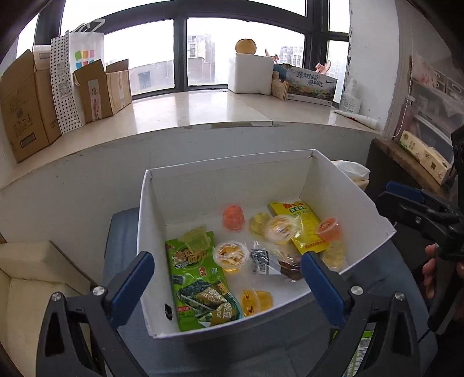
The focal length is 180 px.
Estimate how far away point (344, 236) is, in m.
0.246
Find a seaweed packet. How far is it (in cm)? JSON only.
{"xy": [200, 284], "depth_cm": 21.0}
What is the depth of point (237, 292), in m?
0.214
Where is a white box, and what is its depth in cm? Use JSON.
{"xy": [348, 185], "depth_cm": 22.7}
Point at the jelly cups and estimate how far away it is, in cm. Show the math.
Pixel: (231, 255)
Edge pixels: (220, 243), (243, 266)
Size in pixels = sqrt((243 - 220)^2 + (266 - 243)^2) = 33 px
True size ≈ 4.4 cm
Depth = focal length * true size / size in pixels = 180 * 4.4 / 33 = 24.0 cm
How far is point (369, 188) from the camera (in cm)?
67.4
